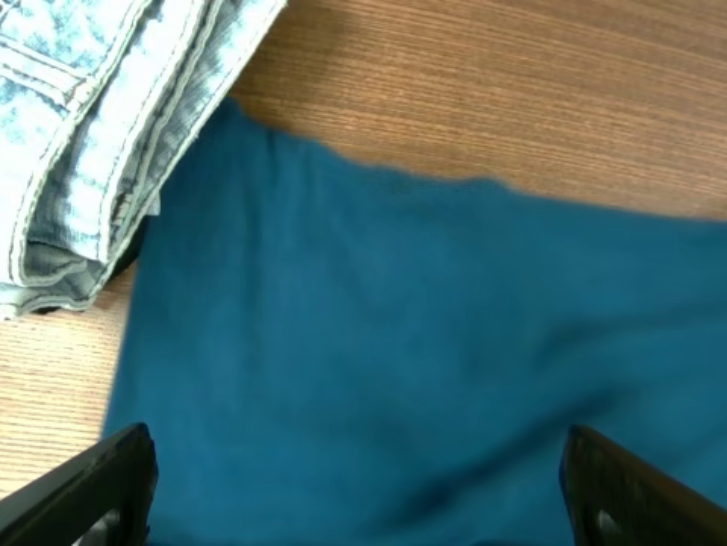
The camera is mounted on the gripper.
Estimate how far from the lens point [352, 445] is.
[a] 127 millimetres
[b] 67 millimetres
[c] 241 millimetres
[d] 457 millimetres
c
How much distance separates the camera from point [94, 53]?
[a] 100 millimetres
[b] 247 millimetres
[c] 157 millimetres
c
How far is point [568, 112] from me, looking through this camera?
[a] 271 millimetres
[b] 171 millimetres
a
the depth at point [559, 31]?
[a] 85 millimetres
[b] 272 millimetres
[c] 485 millimetres
[d] 152 millimetres
b
How far from the camera would you say point [21, 281] is?
[a] 72 millimetres
[b] 36 millimetres
[c] 147 millimetres
[d] 299 millimetres
c
What's the as-the-crow-flies distance from point [94, 53] to point [21, 281]?
[a] 114 millimetres
[b] 76 millimetres
[c] 172 millimetres
[d] 50 millimetres
b
Along the viewing direction, how far away is point [480, 170]?
[a] 260 millimetres
[b] 101 millimetres
[c] 162 millimetres
a
How far from the camera would you say point [521, 404] is?
[a] 130 millimetres
[b] 65 millimetres
[c] 257 millimetres
c
